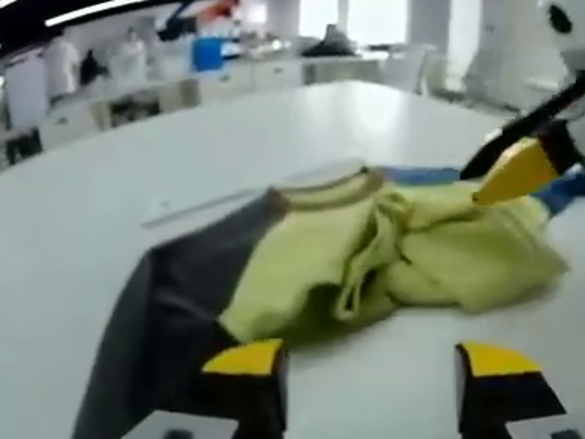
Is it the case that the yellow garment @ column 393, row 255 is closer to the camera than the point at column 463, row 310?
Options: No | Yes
No

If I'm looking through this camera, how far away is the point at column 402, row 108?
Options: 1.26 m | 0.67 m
0.67 m

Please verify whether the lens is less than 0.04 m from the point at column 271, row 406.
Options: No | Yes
No

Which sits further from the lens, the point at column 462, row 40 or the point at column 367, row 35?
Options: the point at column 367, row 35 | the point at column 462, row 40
the point at column 367, row 35

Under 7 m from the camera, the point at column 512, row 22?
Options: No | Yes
Yes

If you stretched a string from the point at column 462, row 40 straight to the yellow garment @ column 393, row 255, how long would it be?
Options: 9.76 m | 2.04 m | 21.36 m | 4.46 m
4.46 m

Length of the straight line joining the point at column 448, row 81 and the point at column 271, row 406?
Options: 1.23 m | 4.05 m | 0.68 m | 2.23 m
4.05 m

